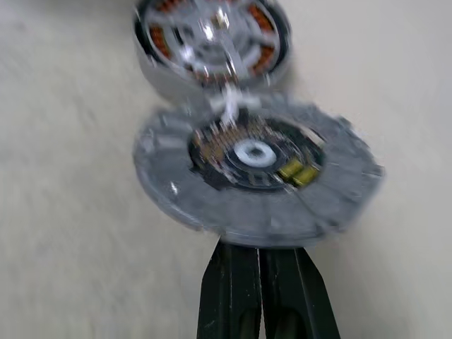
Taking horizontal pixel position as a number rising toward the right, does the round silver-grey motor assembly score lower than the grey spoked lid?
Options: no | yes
yes
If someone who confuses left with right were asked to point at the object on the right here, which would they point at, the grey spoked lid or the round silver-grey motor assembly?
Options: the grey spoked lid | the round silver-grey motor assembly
the round silver-grey motor assembly
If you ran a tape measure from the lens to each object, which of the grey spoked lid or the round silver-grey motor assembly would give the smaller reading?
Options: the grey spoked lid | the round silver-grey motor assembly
the grey spoked lid
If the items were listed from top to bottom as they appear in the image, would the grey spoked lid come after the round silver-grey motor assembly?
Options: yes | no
yes
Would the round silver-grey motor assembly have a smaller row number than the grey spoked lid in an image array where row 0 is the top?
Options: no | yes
yes
